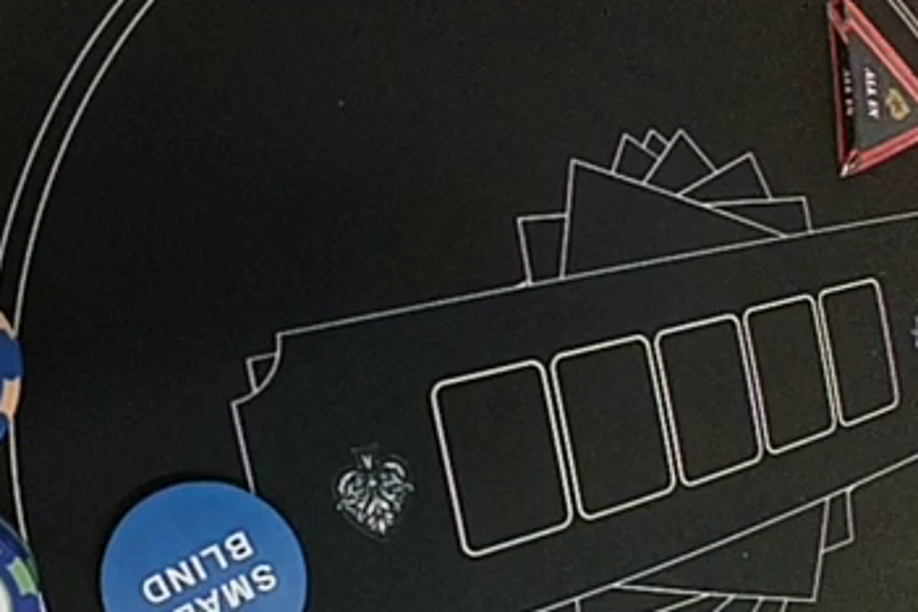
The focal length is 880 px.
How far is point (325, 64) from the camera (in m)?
0.221
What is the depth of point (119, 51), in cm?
20.6
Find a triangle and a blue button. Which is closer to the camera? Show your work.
Triangle: at (887, 111), depth ≈ 28.0 cm
Blue button: at (200, 574), depth ≈ 20.0 cm
Compare the depths: 20.0 < 28.0
Closer to the camera: blue button
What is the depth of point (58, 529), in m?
0.194
